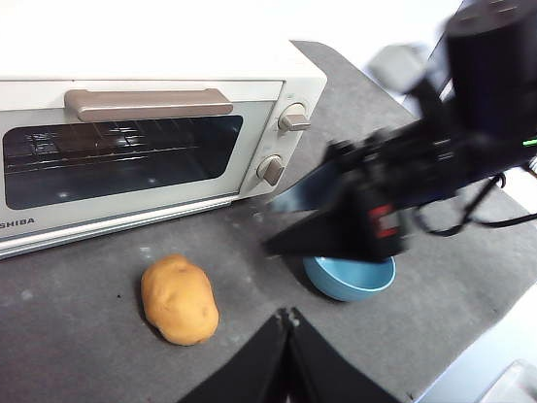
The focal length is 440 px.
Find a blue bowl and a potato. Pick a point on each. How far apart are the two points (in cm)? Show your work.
Blue bowl: at (328, 276), depth ≈ 49.7 cm
Potato: at (177, 293), depth ≈ 40.5 cm
Difference in the image plane ≈ 14.8 cm
Depth difference = 49.7 - 40.5 = 9.2 cm
Straight-line distance = √(difference in the image plane² + depth difference²) = √(14.8² + 9.2²) = 17.4 cm
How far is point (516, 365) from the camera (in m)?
0.623
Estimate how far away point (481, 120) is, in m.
0.312
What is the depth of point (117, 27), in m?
0.394
